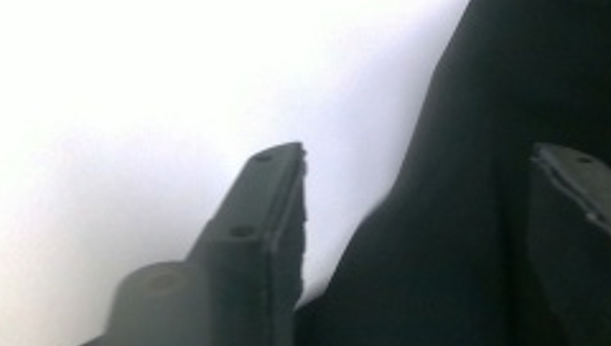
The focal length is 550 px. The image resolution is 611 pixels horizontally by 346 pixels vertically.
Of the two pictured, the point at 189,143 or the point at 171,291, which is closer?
the point at 171,291

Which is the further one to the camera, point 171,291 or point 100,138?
point 100,138

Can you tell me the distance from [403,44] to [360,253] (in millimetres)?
80

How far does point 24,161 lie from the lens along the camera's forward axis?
6.13 inches

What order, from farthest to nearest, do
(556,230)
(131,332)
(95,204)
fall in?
(95,204) > (556,230) > (131,332)

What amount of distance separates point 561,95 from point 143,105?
13.2 cm

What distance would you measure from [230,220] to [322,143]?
0.085 metres

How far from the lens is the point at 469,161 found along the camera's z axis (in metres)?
0.162

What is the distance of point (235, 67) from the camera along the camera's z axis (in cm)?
17.5

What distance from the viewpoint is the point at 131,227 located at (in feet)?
0.476

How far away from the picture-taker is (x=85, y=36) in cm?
18.0

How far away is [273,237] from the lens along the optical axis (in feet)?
0.243

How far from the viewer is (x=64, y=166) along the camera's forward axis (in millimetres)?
155

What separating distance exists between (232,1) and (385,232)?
0.326 feet

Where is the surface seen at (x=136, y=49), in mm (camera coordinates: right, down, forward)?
(-52, -39, 178)

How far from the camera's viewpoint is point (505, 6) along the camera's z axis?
0.191 meters

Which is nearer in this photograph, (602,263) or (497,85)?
(602,263)

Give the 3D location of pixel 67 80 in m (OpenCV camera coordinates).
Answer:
(-0.070, -0.028, 0.171)

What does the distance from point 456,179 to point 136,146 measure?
0.299 ft

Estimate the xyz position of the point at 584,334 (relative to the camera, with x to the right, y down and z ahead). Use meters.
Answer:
(0.040, 0.023, 0.076)

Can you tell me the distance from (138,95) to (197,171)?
3.3cm

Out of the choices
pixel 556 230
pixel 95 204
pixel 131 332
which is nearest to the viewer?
pixel 131 332

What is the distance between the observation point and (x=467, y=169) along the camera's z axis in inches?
6.31
